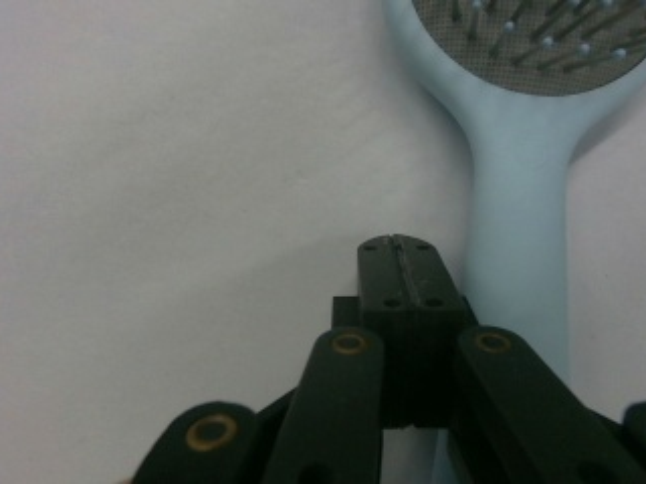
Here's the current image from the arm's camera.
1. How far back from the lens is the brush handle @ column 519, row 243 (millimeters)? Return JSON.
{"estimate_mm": 82}
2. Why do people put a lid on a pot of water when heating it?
A lid traps heat, so the water boils sooner.
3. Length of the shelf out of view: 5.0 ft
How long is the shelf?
The shelf is 5.0 ft long.
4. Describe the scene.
A black robotic gripper with its jaws closed reaches in from the bottom of the view. Beside and partly behind it, a light blue hairbrush lies on a plain whitish surface, with its bristles facing up.
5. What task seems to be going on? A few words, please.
Possibly picking up a hairbrush.
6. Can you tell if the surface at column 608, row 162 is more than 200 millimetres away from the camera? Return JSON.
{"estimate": false}
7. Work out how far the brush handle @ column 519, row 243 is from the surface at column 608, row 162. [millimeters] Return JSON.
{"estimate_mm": 52}
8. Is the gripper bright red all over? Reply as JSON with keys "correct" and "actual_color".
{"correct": false, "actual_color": "black"}
